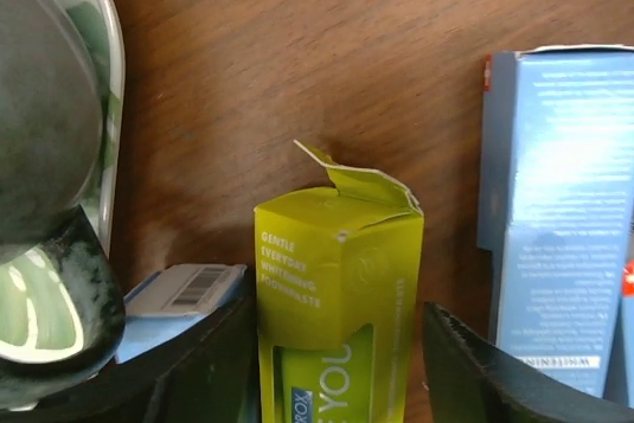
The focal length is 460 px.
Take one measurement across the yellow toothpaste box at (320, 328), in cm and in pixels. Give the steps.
Physical size ≈ 4.7 cm
Endpoints: (260, 328), (412, 328)
Apparent size = 412 - 260 = 152 px
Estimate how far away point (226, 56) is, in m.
0.144
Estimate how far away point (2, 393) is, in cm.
9.3
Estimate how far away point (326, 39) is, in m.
0.141
